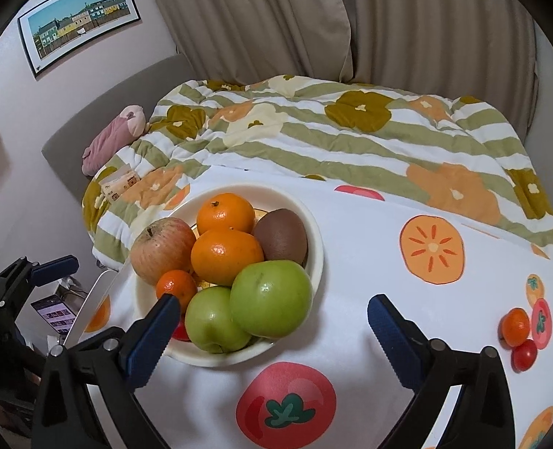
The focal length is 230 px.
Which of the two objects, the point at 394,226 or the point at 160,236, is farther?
the point at 394,226

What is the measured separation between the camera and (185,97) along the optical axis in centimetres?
99.4

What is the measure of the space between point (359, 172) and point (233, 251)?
475mm

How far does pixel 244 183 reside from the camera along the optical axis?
25.5cm

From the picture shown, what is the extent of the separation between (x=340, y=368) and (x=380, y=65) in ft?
4.041

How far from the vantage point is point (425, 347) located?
6.2cm

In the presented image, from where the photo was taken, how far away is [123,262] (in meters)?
0.617

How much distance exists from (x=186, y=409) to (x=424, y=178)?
0.635 metres

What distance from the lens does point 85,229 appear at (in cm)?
84.8

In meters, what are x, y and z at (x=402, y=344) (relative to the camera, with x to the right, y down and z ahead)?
(0.052, 0.048, 0.071)

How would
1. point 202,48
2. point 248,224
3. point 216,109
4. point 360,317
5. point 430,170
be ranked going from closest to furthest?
1. point 360,317
2. point 248,224
3. point 430,170
4. point 216,109
5. point 202,48

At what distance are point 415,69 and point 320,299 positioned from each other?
1.203 m

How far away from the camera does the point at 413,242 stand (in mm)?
200

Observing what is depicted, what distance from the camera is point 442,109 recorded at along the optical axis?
0.666 meters

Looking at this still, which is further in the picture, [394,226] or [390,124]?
[390,124]

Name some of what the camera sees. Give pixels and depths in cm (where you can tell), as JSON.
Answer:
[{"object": "loose tangerine", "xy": [514, 326]}, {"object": "cream bowl", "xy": [316, 245], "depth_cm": 18.5}, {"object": "laptop", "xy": [54, 311]}, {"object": "kiwi", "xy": [282, 235], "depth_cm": 19.1}]

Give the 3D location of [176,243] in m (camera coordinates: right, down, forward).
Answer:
(-0.089, 0.016, 0.186)

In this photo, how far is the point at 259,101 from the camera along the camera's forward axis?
34.45 inches
